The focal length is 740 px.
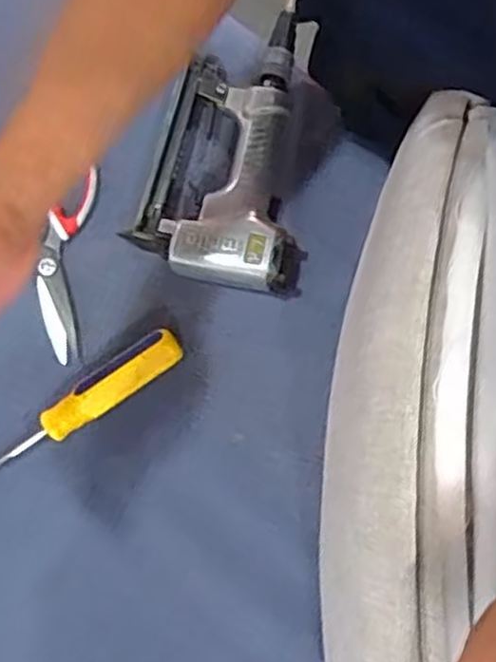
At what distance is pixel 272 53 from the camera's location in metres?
0.630

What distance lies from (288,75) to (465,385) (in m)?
0.364

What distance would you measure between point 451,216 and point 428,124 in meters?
0.071

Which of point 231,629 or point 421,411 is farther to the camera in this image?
point 231,629

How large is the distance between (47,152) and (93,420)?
247 mm

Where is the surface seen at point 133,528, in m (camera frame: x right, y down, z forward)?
(-0.084, 0.145, 0.580)

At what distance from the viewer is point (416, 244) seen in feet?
1.326

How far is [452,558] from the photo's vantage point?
364 mm

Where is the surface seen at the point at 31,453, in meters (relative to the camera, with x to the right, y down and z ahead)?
(-0.158, 0.089, 0.578)

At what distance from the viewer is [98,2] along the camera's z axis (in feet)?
1.283

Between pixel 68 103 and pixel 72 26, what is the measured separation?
0.043 m

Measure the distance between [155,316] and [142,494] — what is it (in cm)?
13.4

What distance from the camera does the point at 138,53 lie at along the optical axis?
40.8cm

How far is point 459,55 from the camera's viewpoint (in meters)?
0.375

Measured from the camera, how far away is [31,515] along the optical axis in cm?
57.7

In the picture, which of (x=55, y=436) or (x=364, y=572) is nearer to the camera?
(x=364, y=572)

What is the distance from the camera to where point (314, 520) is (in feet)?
1.902

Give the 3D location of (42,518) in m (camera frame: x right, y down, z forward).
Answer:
(-0.149, 0.135, 0.577)

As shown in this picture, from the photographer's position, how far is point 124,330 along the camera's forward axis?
596 millimetres

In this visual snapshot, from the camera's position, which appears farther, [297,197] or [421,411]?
[297,197]

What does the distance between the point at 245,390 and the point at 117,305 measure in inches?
4.79
